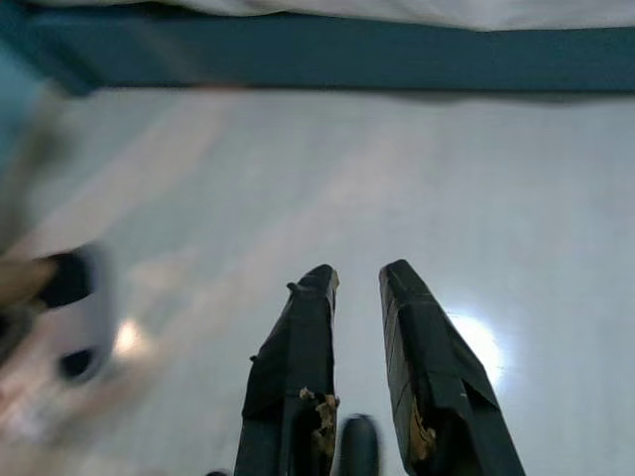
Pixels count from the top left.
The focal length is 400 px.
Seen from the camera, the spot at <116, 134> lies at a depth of 35 in.
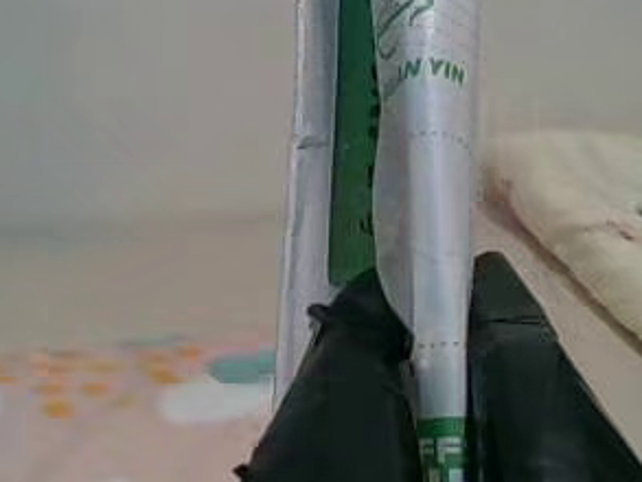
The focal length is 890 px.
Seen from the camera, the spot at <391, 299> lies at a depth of 3 in.
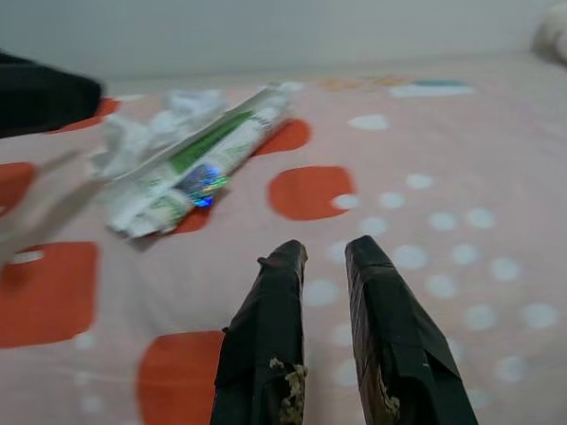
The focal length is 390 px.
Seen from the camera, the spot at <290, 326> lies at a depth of 3 in.
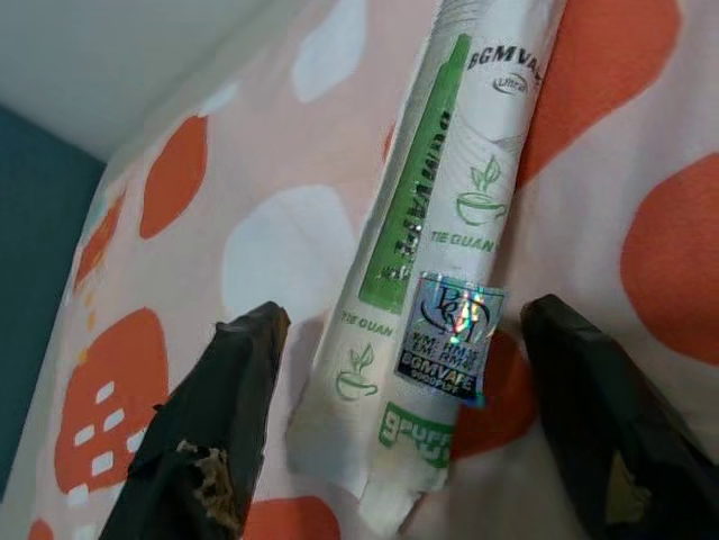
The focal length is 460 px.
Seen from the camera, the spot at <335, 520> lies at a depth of 4 in.
